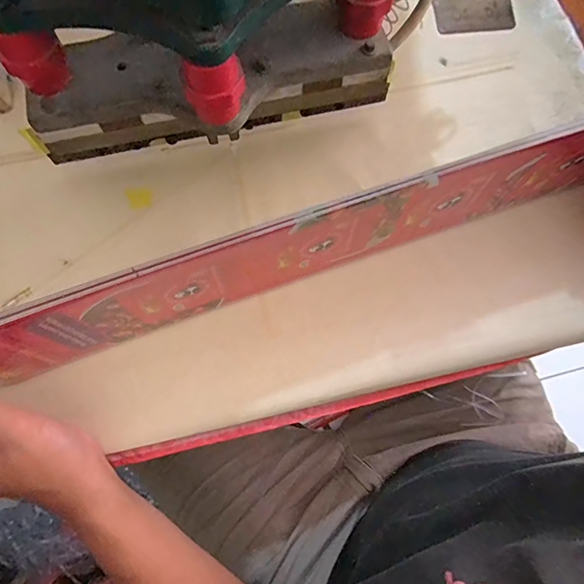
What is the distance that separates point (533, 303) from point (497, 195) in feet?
0.331

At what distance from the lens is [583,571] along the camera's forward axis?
209 mm

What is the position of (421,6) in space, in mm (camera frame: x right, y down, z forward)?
(102, -225, 352)

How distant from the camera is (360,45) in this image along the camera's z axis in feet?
1.007

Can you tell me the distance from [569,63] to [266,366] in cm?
41.8

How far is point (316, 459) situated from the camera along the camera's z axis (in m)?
0.502

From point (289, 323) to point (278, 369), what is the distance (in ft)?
0.138

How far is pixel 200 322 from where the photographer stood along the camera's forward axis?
360 mm

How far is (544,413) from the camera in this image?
51.3cm

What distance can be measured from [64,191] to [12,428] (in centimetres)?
22.6

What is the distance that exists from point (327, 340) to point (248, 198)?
15.1 cm

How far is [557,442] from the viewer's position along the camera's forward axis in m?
0.476

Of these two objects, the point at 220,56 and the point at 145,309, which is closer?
the point at 220,56

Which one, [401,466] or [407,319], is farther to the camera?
[401,466]

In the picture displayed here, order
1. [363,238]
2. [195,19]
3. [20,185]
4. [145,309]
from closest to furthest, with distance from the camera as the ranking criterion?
[195,19], [145,309], [363,238], [20,185]

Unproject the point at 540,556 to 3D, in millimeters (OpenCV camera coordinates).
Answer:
(142, 152, 234)

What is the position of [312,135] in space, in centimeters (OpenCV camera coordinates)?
(1.8, -14.5, 40.2)

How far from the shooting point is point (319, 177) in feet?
1.316

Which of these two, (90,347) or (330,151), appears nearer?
(90,347)

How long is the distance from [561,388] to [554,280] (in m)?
1.081

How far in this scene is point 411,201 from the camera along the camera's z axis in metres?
0.310

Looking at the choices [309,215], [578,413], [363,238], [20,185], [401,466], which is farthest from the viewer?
[578,413]

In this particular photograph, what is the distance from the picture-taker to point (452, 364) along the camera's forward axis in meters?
0.368
